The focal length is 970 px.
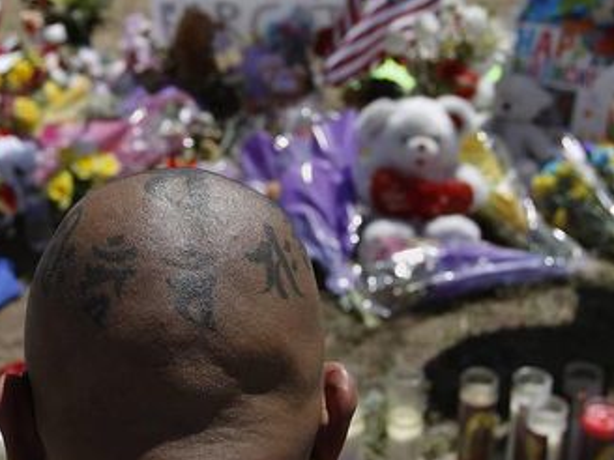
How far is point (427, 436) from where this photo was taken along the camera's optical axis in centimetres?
352

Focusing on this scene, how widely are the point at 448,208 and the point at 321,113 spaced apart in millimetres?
1128

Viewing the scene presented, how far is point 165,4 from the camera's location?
6.40m

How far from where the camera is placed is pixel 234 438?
104cm

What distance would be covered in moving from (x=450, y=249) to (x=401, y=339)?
20.9 inches

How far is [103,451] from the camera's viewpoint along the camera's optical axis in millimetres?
1038

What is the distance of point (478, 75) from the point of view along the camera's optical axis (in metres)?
4.95

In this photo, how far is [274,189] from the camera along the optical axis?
4.81 metres

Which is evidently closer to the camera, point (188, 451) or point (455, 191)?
point (188, 451)

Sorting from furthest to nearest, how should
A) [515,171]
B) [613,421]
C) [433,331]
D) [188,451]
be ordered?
[515,171]
[433,331]
[613,421]
[188,451]

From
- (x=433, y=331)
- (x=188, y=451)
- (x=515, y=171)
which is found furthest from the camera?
(x=515, y=171)

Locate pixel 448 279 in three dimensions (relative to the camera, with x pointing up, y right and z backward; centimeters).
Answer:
(-22, 62, -434)

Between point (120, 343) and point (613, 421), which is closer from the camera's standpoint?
point (120, 343)

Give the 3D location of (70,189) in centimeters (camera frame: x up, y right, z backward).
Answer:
(20, -117, -473)

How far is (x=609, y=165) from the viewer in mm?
4804

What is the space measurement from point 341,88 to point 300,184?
723 millimetres

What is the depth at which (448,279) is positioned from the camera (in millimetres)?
4337

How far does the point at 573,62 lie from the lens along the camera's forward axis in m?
4.75

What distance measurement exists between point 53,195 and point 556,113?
252 cm

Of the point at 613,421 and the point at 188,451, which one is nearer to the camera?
the point at 188,451

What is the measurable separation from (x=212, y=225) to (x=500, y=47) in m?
4.10

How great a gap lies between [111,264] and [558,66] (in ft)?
13.3

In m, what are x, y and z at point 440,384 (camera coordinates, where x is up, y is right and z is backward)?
(-0.60, 0.51, -3.81)
